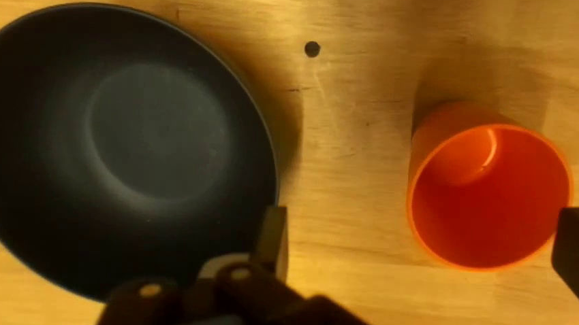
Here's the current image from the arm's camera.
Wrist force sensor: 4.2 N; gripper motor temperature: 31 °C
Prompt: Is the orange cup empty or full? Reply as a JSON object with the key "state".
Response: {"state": "empty"}

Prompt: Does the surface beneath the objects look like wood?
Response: Yes, it does.

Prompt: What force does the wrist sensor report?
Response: 4.2 N

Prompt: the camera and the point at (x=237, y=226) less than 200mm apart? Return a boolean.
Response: false

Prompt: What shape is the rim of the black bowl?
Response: The rim of the black bowl is round.

